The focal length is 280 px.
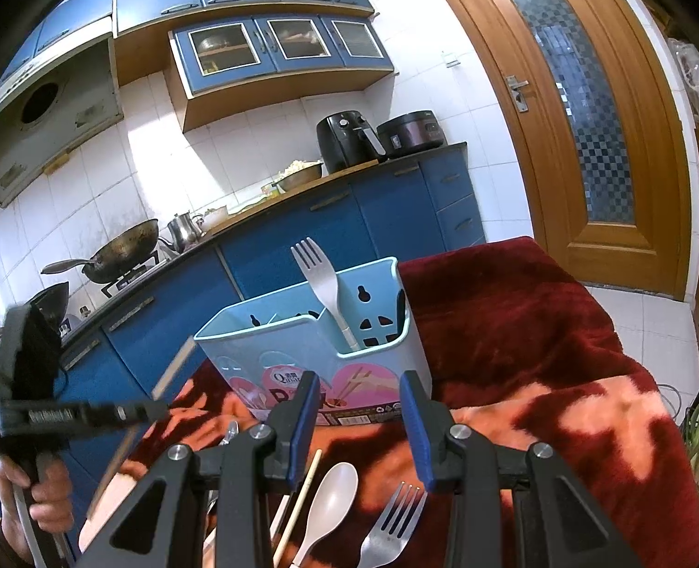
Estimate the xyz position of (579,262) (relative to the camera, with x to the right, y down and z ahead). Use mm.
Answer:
(1090, -129, 1019)

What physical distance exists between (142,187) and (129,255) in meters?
0.450

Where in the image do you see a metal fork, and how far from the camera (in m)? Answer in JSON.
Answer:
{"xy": [394, 525], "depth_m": 0.116}

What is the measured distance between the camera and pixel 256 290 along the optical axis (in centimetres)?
74.0

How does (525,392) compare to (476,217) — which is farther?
(476,217)

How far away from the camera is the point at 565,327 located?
0.193 meters

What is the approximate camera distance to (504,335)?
0.229m

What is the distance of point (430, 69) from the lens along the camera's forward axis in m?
1.101

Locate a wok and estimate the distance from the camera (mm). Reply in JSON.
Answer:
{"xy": [120, 251], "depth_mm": 616}

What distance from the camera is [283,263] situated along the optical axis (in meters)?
0.780

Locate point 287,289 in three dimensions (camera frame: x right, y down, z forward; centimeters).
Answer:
(-5.4, 0.5, 24.7)

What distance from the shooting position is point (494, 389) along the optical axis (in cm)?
20.2

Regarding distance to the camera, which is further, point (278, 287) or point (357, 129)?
point (357, 129)

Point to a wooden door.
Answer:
[587,138]

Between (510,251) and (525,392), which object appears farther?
(510,251)

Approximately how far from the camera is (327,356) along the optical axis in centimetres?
18.6

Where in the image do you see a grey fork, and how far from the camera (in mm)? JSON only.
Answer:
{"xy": [322, 281], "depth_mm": 227}

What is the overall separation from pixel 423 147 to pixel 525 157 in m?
0.485

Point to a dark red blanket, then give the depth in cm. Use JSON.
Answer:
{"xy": [541, 346], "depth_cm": 20.1}

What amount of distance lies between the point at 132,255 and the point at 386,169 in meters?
0.896

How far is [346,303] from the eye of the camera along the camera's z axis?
0.767 feet

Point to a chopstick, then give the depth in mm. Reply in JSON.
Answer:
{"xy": [301, 498], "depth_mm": 151}

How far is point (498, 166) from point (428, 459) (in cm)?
144.8
